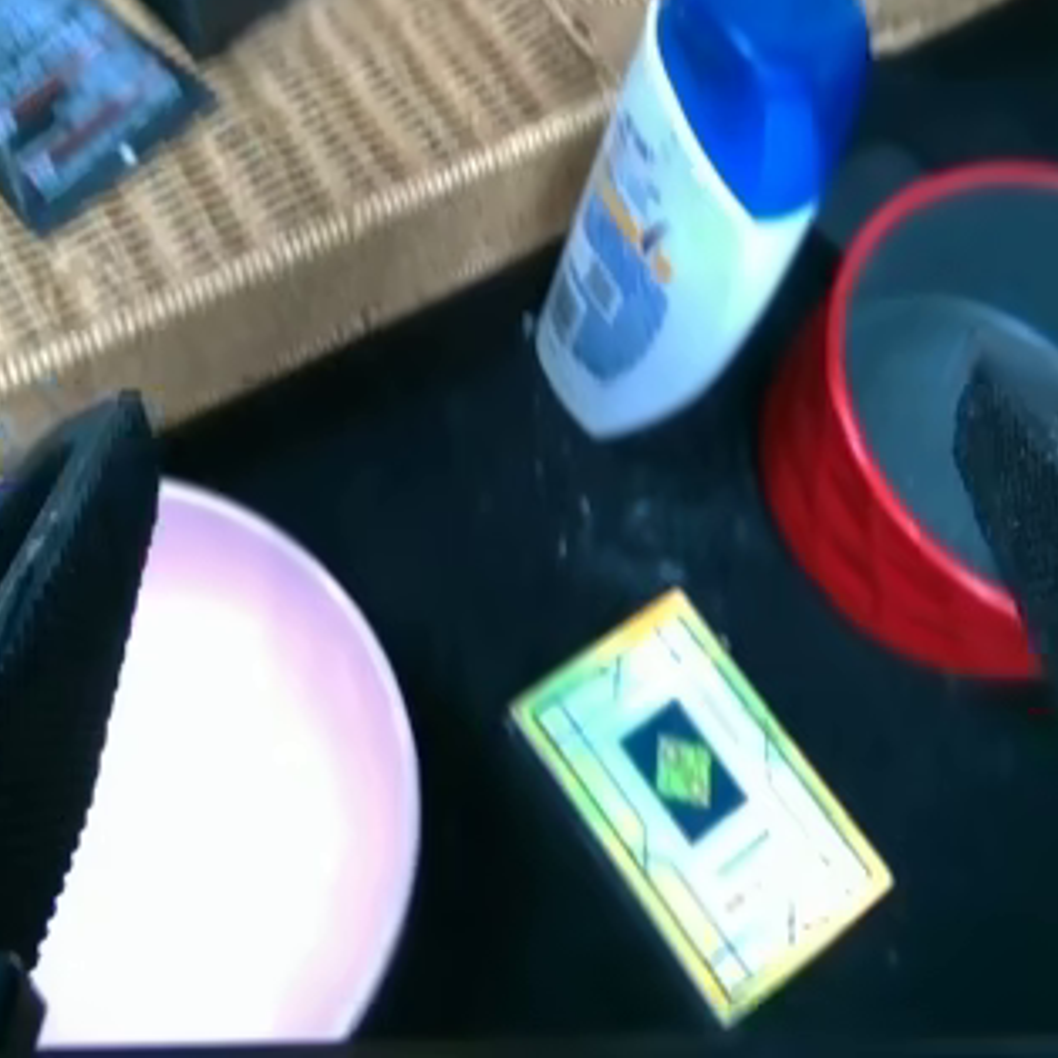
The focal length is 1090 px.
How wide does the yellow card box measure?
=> about 6.0 cm
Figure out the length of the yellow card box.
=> about 9.8 cm
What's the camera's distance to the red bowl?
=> about 29.4 cm
